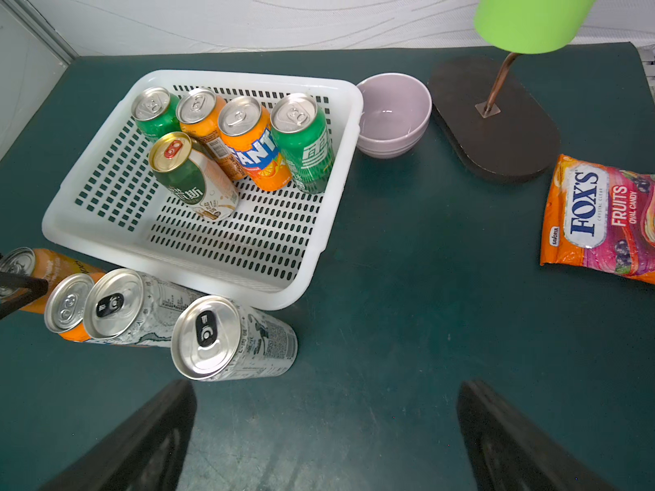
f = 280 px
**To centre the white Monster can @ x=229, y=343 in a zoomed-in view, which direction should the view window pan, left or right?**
left

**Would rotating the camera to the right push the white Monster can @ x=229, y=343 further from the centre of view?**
yes

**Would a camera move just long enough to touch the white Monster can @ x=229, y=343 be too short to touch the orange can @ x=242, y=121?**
yes

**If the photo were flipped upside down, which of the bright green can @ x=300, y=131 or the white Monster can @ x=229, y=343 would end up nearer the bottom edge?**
the bright green can

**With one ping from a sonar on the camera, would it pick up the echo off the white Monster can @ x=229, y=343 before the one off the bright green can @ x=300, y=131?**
yes

